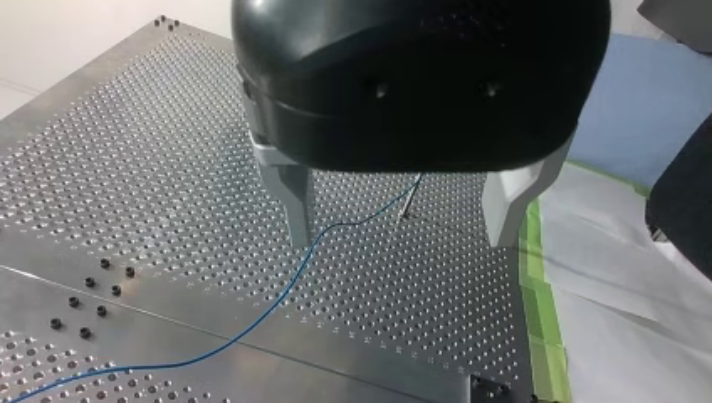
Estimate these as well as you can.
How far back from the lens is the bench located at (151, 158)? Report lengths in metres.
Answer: Approximately 0.747 m
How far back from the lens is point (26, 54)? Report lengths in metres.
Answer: Approximately 1.736 m
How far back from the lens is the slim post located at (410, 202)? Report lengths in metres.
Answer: Approximately 0.817 m
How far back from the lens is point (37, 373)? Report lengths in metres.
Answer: Approximately 0.477 m
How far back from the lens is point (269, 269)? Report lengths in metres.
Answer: Approximately 0.652 m
